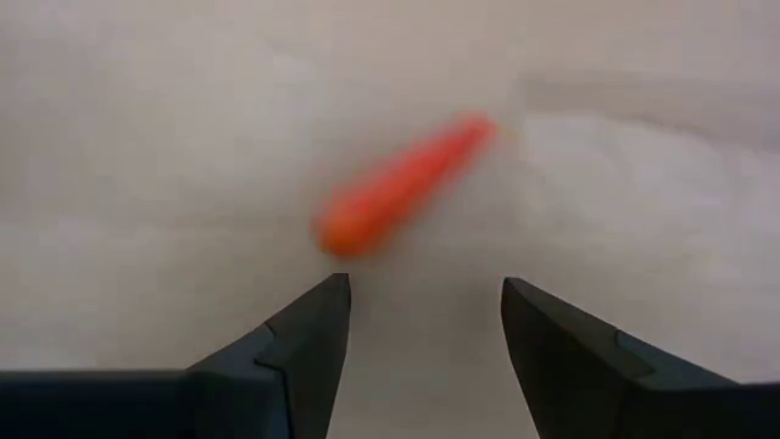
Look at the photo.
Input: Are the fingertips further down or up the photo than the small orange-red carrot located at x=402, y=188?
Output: Down.
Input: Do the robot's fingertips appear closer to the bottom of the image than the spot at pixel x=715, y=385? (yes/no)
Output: No.
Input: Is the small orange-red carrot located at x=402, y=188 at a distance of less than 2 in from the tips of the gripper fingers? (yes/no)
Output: Yes.
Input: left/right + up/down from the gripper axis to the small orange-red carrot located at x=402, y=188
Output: 0.3 in left and 1.0 in up.
